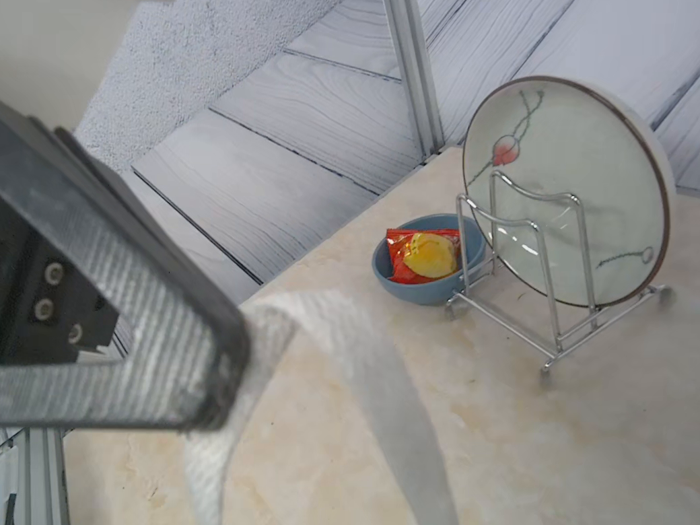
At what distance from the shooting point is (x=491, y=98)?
39.8 cm

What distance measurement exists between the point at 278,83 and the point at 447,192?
0.27m

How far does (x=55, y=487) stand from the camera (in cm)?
45.1

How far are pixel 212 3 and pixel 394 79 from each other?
294 mm

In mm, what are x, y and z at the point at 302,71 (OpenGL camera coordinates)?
(-73, 245, -660)

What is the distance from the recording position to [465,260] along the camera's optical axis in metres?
0.49

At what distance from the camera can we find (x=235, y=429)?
58mm

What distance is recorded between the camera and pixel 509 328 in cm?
45.7

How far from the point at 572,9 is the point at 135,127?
1.617ft

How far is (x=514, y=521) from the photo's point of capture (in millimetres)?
338

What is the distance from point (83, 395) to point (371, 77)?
2.354 feet

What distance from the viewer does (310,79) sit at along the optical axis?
67.0 centimetres

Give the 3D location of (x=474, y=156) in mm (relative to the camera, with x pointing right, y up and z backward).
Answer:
(103, 84, -449)

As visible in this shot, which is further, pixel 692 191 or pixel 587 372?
pixel 692 191

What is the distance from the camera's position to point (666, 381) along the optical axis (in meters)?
0.39

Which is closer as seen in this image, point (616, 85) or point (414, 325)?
point (414, 325)

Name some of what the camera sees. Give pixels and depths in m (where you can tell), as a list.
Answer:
- wire rack (462,247)
- blue bowl (412,293): 0.500 m
- flat white lace (376,387)
- plate (565,182): 0.392 m

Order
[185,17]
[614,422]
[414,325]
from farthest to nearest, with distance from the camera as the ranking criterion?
[185,17], [414,325], [614,422]
